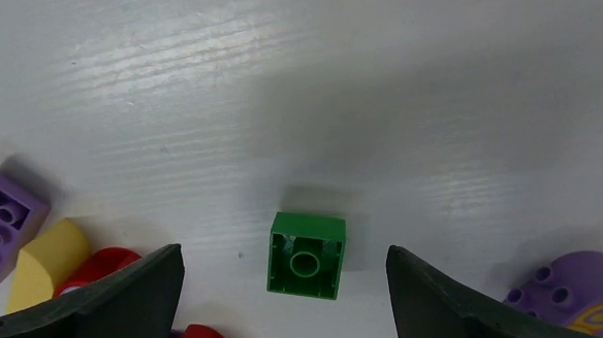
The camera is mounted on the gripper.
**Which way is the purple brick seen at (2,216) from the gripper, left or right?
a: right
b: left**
b

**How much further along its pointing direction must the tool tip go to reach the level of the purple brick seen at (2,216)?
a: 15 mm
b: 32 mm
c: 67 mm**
b

